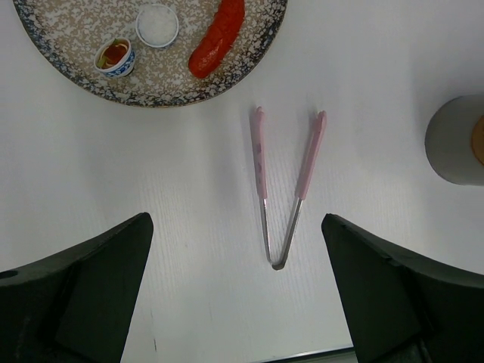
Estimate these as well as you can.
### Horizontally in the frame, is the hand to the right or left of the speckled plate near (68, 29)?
right

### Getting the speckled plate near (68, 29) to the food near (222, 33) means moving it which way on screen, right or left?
right

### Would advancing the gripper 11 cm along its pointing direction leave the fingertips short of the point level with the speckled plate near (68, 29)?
yes

